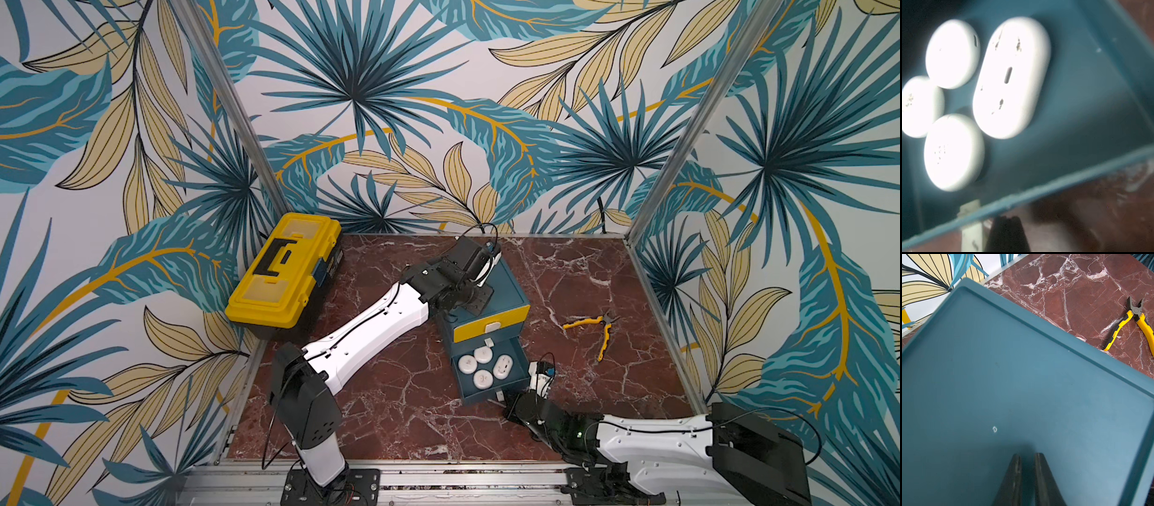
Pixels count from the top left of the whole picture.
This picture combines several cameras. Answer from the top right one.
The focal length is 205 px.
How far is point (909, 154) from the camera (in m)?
0.180
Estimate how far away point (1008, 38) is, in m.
0.110
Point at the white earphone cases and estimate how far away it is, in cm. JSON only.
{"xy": [1011, 77], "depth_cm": 10.8}
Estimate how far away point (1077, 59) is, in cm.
11.1
